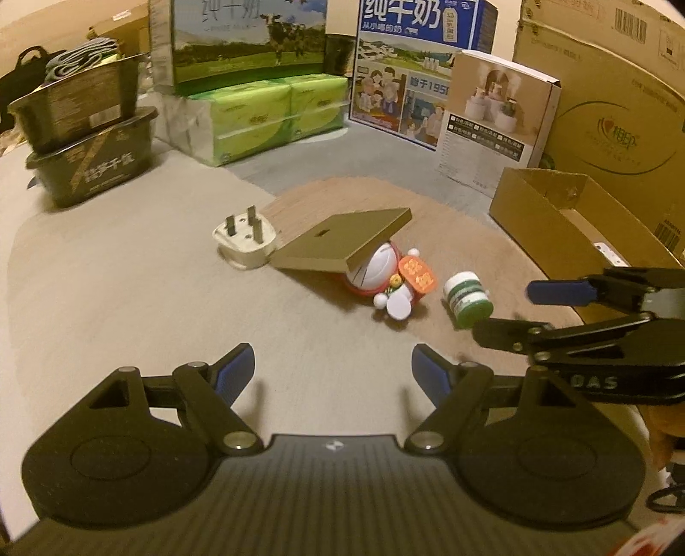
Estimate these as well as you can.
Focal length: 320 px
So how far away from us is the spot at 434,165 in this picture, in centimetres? 42.1
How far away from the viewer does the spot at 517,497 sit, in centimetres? 3.8
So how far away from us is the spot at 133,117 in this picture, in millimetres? 327
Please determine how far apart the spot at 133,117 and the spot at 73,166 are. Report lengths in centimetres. 10.4
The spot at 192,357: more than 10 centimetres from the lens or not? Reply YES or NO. YES.
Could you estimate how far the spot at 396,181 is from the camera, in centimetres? 38.3
